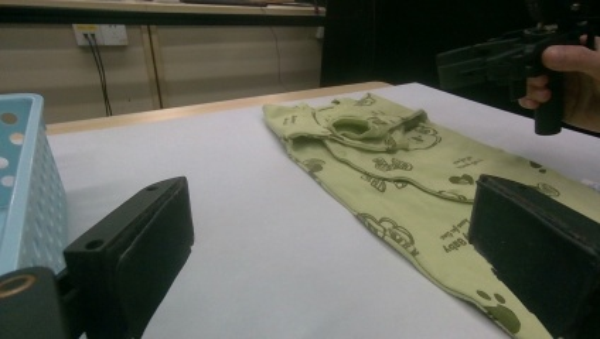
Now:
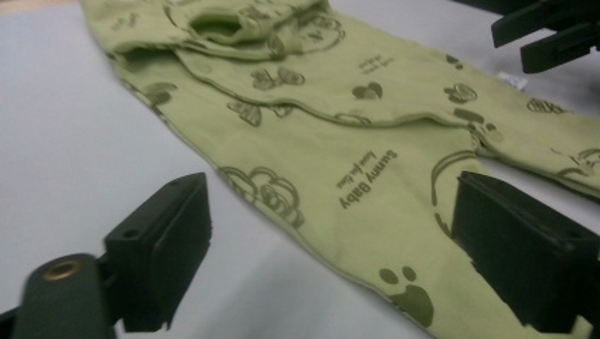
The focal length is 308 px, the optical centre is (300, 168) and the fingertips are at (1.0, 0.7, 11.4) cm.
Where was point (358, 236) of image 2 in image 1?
[458, 269]
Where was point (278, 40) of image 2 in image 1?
[391, 139]
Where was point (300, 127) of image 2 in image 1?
[413, 196]
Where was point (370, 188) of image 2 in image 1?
[466, 243]
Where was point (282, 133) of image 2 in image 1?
[400, 198]
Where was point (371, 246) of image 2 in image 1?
[469, 277]
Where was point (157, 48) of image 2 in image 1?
[313, 137]
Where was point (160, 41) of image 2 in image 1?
[316, 133]
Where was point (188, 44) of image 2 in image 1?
[333, 137]
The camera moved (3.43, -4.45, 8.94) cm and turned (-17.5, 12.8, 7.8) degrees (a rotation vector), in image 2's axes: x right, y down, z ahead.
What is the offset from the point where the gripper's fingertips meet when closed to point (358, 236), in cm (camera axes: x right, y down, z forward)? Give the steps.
In image 1: (458, 269)
Lens distortion: small
With the camera's turn undone = (458, 269) rotated by (17.5, -12.8, -7.8) degrees = (379, 152)
Parallax in y = 152 - 236 = -84 px
Pixels from centre = 152 - 168 = -16 px
Depth = (focal length × move down - pixels from centre × move ahead) / parallax = (308 × (-4.45) - (-16) × 8.94) / (-84) = (-1370.6 - (-143.04)) / (-84) = -1227.56 / (-84) = 14.6 cm
Right of the camera = (x - centre x) × depth / focal length = (358 - 300) × 14.6 / 308 = 2.7 cm
Down from the camera = (y - centre y) × depth / focal length = (236 - 168) × 14.6 / 308 = 3.2 cm
From the fingertips = (right, down, depth) - fingertips = (2.7, 3.2, 14.6) - (1.0, 0.7, 11.4) = (1.7, 2.5, 3.2) cm
Between the fingers? no
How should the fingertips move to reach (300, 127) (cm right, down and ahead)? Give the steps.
In image 1: (413, 196)
Lens distortion: small
With the camera's turn undone = (413, 196) rotated by (17.5, -12.8, -7.8) degrees = (338, 91)
Parallax in x = 338 - 300 = 38 px
Pixels from centre = 338 - 300 = 38 px
Depth = (focal length × move right - pixels from centre × move ahead) / parallax = (308 × 3.43 - 38 × 8.94) / 38 = (1056.44 - 339.72) / 38 = 716.72 / 38 = 18.9 cm
Right of the camera = (x - centre x) × depth / focal length = (300 - 300) × 18.9 / 308 = 0.0 cm
Down from the camera = (y - centre y) × depth / focal length = (127 - 168) × 18.9 / 308 = -2.5 cm
From the fingertips = (right, down, depth) - fingertips = (0.0, -2.5, 18.9) - (1.0, 0.7, 11.4) = (-1.0, -3.2, 7.5) cm
Between the fingers? no
